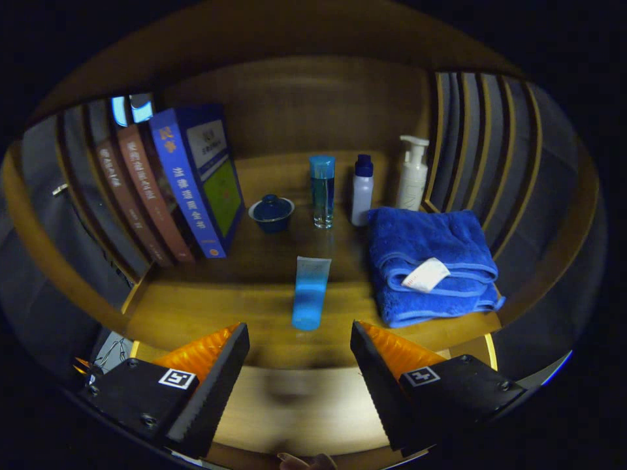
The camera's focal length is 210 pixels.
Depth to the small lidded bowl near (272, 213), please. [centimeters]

35.0 cm

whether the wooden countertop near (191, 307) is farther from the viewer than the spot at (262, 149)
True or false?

False

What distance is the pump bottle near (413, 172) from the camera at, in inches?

12.3 in

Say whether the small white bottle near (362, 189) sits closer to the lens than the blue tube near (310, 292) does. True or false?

False

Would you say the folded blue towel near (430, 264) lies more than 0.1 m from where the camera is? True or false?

True

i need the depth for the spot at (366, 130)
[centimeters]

34.5 cm

